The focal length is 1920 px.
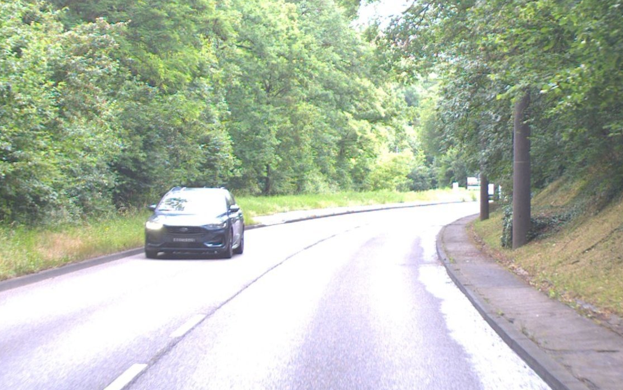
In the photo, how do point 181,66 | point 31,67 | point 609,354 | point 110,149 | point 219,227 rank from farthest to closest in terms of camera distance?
point 181,66 > point 110,149 > point 219,227 > point 31,67 > point 609,354

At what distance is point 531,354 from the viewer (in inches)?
688

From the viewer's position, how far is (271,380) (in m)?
15.0

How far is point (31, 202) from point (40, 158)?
4024 millimetres

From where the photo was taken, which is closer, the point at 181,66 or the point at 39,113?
the point at 39,113

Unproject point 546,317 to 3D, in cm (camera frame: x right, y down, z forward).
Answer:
(254, 132, 2077)

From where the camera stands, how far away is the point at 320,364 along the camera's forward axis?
16.3 meters

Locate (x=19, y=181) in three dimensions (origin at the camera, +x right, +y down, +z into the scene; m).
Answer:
(-5.26, -0.24, 34.79)

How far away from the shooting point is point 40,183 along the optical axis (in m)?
34.8

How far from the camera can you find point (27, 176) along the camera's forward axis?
113ft

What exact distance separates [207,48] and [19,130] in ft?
87.8

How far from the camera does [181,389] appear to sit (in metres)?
14.5

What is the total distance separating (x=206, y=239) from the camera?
4055 centimetres

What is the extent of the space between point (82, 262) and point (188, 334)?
14724mm

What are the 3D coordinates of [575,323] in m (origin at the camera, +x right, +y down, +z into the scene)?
(2.71, 1.31, 19.73)

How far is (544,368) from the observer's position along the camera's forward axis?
16.3 meters

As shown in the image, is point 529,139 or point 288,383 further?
point 529,139

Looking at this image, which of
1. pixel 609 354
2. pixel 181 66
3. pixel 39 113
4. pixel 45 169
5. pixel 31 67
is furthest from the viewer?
pixel 181 66

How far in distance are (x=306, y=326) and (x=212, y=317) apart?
1456 millimetres

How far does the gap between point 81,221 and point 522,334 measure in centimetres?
2162

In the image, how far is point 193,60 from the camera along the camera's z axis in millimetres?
58736

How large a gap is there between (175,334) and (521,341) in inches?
137
